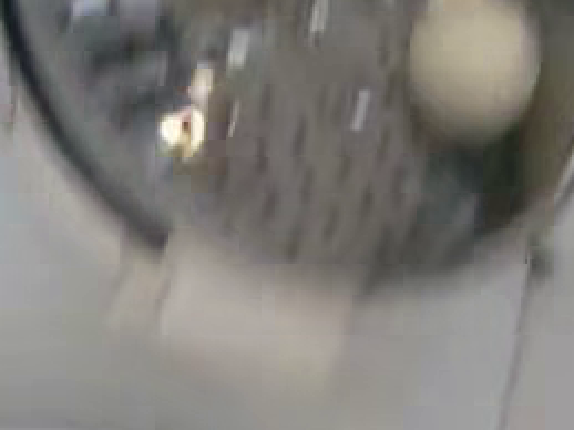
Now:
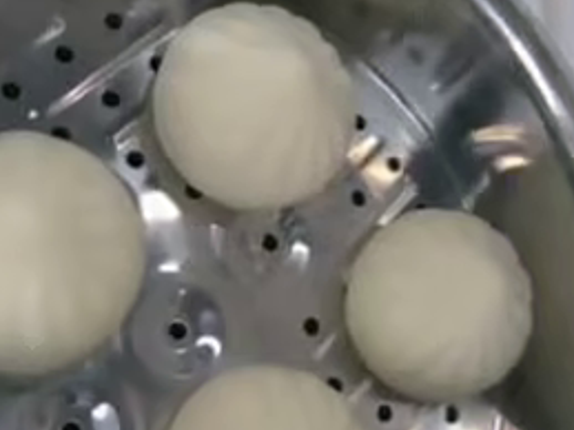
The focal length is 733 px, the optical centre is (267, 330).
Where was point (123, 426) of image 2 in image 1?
[248, 55]
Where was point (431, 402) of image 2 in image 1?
[450, 127]
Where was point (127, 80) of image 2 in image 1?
out of view
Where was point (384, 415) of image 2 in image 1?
[414, 131]
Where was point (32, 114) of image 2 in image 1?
out of view
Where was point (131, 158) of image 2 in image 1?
out of view
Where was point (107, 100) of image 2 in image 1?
out of view
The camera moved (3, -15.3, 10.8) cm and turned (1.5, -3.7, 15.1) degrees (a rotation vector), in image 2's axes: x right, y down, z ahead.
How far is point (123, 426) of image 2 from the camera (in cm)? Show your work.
In image 1: (248, 55)
Lens distortion: small
Corrected for the turn = (248, 55) rotated by (-1.5, 3.7, -15.1) degrees = (227, 85)
Parallax in y = 85 - 426 = -341 px
Pixels from centre = 85 - 330 = -245 px
Depth = (focal length * move down - pixels from centre * move ahead) / parallax = (733 * (-15.3) - (-245) * 10.8) / (-341) = (-11214.9 - (-2646)) / (-341) = -8568.9 / (-341) = 25.1 cm
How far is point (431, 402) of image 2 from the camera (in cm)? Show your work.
In image 1: (450, 127)
Lens distortion: small
Corrected for the turn = (450, 127) rotated by (-1.5, 3.7, -15.1) degrees = (441, 97)
Parallax in y = 97 - 402 = -305 px
Pixels from centre = 97 - 330 = -233 px
Depth = (focal length * move down - pixels from centre * move ahead) / parallax = (733 * (-15.3) - (-233) * 10.8) / (-305) = (-11214.9 - (-2516.4)) / (-305) = -8698.5 / (-305) = 28.5 cm
